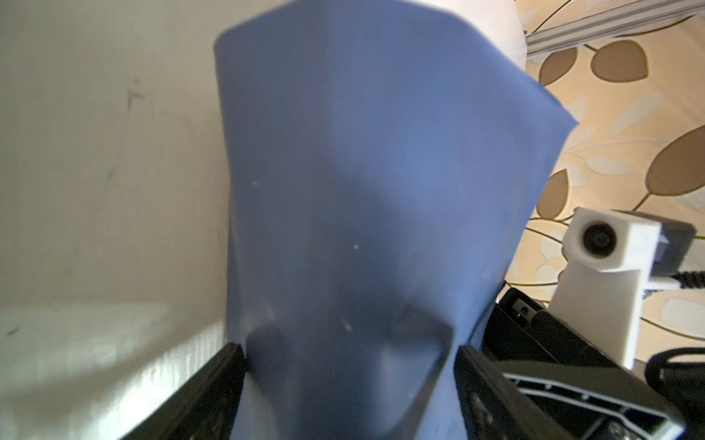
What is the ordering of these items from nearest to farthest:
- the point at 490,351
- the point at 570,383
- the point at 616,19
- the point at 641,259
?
1. the point at 570,383
2. the point at 641,259
3. the point at 490,351
4. the point at 616,19

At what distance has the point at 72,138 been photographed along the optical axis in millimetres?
73

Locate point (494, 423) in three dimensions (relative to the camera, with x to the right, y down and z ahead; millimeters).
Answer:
(44, 58, 75)

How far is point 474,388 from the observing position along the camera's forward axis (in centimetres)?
8.1

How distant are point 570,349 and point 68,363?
0.780ft

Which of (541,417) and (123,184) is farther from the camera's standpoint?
(123,184)

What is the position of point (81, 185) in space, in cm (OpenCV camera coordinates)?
(-8.3, -1.0, 7.5)

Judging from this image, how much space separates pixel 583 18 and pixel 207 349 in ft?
2.652

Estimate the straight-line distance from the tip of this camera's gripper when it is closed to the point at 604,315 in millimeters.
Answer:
169

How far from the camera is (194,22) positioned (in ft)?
0.296

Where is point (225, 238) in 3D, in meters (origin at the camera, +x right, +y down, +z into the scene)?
(-0.056, 0.008, 0.109)

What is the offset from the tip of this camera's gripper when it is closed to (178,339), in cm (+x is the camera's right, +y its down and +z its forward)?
(-7.0, -0.5, 0.6)

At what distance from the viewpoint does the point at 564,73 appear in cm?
56.1

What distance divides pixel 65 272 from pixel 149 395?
0.053 meters

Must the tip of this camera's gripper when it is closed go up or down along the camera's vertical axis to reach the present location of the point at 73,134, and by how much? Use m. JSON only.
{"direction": "up", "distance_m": 0.075}

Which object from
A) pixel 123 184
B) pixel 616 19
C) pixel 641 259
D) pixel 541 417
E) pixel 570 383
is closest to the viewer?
pixel 541 417

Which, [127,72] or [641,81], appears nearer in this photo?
[127,72]

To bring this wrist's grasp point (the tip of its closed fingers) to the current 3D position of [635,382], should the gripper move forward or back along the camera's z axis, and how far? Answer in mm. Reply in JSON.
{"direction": "forward", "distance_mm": 27}

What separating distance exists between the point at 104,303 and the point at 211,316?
36 mm

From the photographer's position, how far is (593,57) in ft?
1.735

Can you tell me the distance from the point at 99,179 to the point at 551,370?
0.197m

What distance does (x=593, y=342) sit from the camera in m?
0.155

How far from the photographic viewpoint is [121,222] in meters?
0.083

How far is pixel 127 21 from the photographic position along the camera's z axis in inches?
3.07

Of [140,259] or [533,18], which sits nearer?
[140,259]

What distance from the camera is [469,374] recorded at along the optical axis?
0.084 metres

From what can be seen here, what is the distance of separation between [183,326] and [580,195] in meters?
0.741
